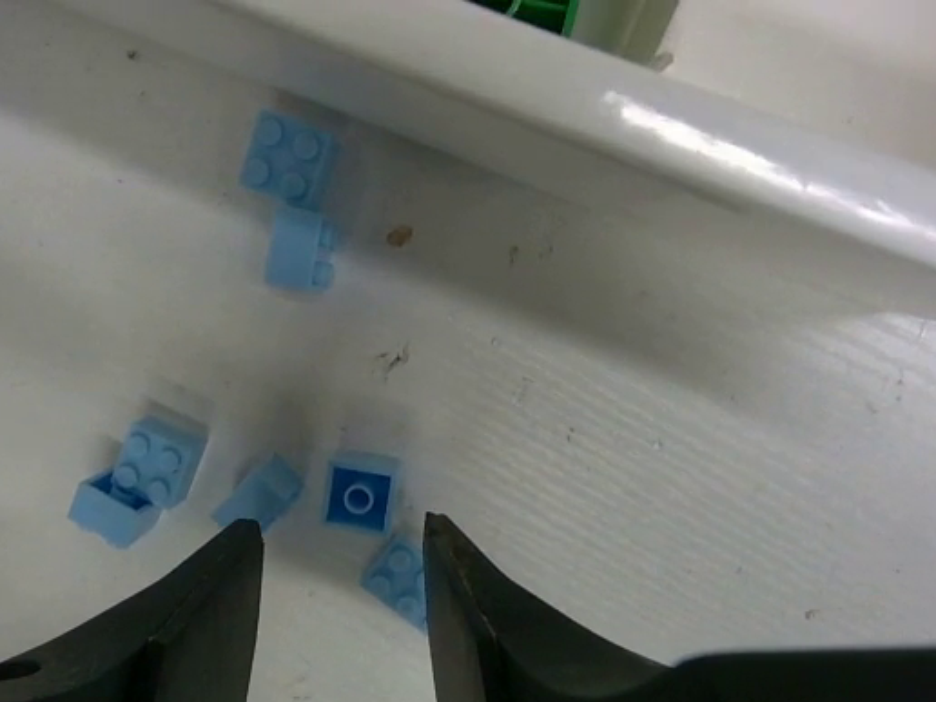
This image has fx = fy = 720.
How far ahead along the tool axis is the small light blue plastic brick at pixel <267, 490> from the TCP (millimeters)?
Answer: 13 millimeters
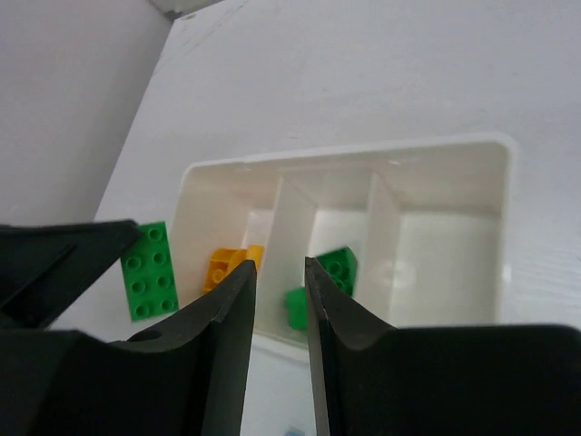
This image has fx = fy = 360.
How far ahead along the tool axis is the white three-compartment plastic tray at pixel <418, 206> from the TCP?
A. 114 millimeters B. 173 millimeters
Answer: A. 114 millimeters
